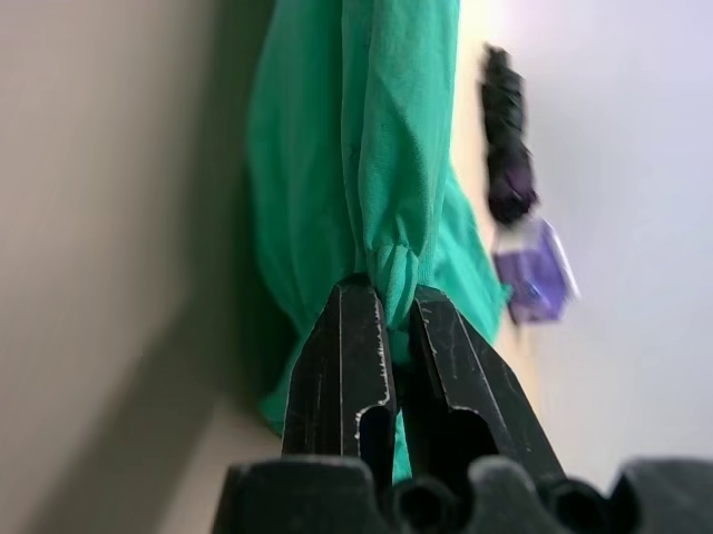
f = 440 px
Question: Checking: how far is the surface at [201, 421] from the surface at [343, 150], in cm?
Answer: Straight line: 8.3 cm.

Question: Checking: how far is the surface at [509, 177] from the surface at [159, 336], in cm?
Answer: Straight line: 52.7 cm.

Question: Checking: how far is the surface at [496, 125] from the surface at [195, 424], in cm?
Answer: Straight line: 57.3 cm.

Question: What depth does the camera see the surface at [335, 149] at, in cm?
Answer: Roughly 10.0 cm from the viewpoint.

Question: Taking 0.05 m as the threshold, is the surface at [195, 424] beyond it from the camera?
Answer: Yes.

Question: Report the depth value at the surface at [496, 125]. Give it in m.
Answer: Roughly 0.588 m.

